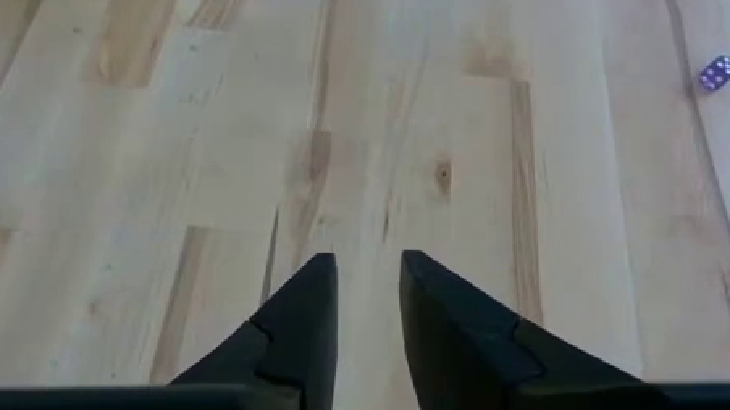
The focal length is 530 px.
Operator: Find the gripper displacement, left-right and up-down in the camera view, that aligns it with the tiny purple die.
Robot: Move 208 mm to the right and 18 mm up.
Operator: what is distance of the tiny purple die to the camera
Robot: Looks like 289 mm.
